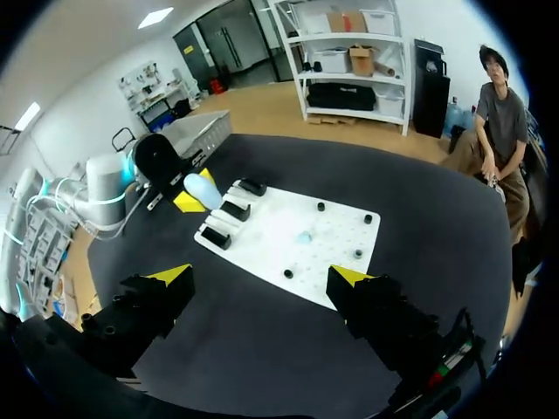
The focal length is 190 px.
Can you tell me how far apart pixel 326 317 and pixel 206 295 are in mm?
187

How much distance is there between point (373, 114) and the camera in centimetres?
151.4

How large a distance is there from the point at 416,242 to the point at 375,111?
1921mm

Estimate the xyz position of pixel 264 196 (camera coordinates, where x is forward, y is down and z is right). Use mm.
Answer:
(352, -14, -7)

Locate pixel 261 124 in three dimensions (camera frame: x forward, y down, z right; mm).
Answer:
(2197, -1011, -78)

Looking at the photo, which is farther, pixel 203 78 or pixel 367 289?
pixel 203 78

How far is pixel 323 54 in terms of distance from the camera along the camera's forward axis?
1236 mm

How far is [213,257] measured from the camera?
30.6 cm

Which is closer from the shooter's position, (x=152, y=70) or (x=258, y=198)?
(x=258, y=198)

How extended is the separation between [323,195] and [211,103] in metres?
4.262

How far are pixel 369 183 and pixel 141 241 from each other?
1.756ft

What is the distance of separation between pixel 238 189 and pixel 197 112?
13.149 feet

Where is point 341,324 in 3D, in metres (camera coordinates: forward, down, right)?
(0.185, 0.153, 0.094)

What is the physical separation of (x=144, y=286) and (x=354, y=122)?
2.137m

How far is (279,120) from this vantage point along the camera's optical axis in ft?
7.034

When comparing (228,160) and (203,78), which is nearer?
(228,160)

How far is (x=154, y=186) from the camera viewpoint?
0.262 m

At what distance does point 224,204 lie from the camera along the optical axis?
33.3cm

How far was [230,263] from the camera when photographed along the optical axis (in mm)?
290

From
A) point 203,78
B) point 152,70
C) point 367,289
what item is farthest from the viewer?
point 203,78

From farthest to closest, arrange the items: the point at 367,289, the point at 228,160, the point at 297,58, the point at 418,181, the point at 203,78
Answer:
1. the point at 203,78
2. the point at 297,58
3. the point at 228,160
4. the point at 418,181
5. the point at 367,289

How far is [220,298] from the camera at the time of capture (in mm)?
255

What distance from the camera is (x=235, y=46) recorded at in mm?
2751
